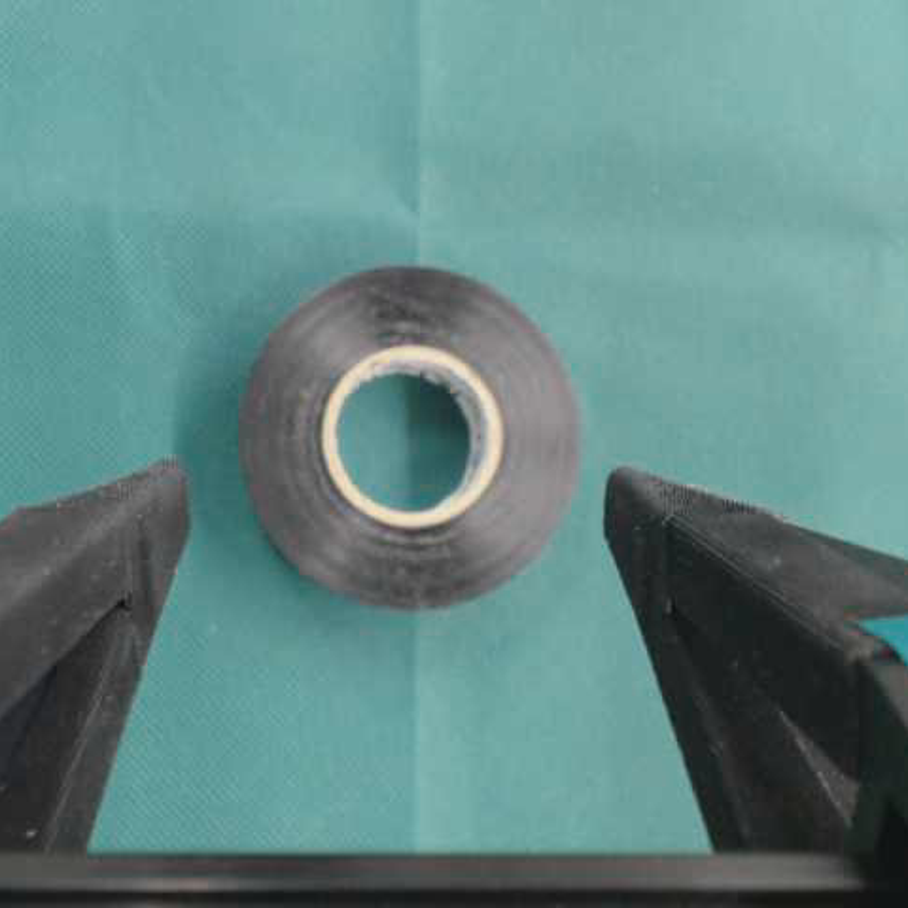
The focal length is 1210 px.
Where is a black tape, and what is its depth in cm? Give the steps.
Position in the image: (379, 562)
Edges: (409, 267), (409, 608)
Apparent size = 608 - 267 = 341 px
True size ≈ 7.0 cm
Depth = focal length × true size / apparent size = 1210 × 7.0 / 341 = 24.8 cm
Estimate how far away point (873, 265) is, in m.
0.282
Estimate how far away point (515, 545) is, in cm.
24.8
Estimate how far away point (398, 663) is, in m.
0.260
